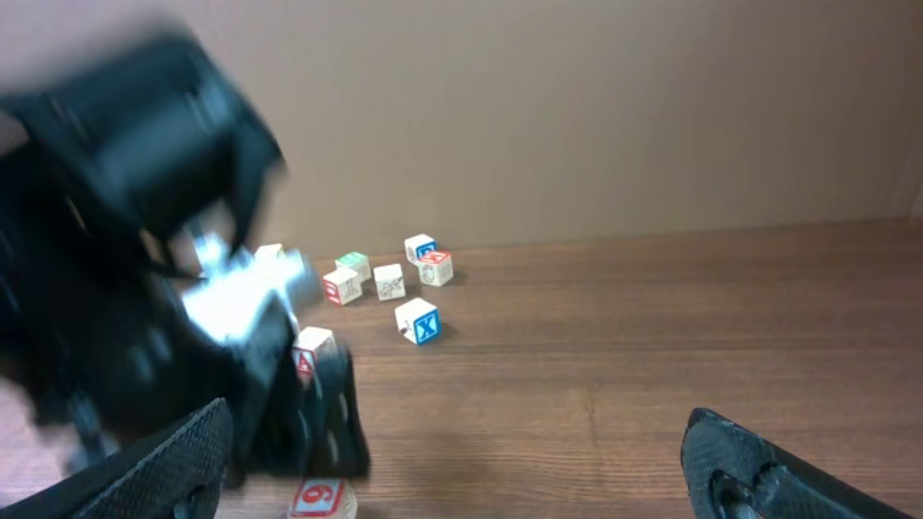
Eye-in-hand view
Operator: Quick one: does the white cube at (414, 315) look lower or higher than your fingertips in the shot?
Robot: higher
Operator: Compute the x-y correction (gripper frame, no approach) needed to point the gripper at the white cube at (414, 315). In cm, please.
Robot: left 4.3 cm / down 16.3 cm
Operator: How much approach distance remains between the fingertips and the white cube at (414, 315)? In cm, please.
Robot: 31.2 cm
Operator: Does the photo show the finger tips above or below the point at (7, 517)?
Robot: above
